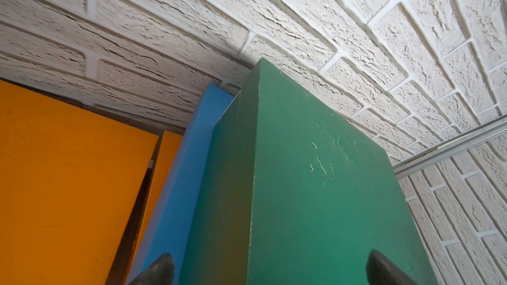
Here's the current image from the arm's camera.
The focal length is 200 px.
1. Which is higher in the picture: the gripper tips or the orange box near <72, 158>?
the orange box near <72, 158>
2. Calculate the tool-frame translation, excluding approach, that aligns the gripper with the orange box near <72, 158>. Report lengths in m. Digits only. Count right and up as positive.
(-0.271, -0.047)
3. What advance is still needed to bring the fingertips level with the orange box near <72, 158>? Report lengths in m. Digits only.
0.170
